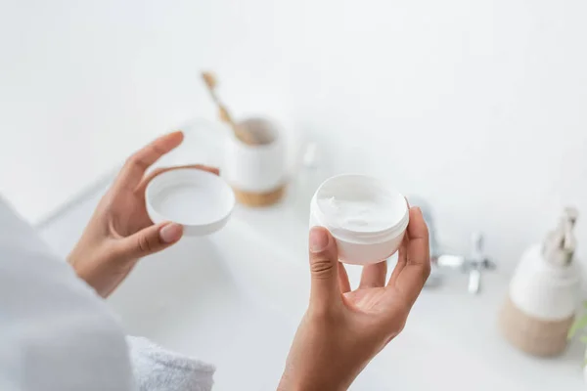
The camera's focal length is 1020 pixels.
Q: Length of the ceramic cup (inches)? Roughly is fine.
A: 4 inches
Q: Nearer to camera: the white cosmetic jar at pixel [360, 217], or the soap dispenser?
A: the white cosmetic jar
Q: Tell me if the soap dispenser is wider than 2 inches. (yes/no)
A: yes
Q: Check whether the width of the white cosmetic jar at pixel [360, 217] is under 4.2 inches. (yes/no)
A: yes
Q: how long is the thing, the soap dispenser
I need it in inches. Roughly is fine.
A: 6 inches
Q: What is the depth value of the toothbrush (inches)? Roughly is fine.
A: 42 inches
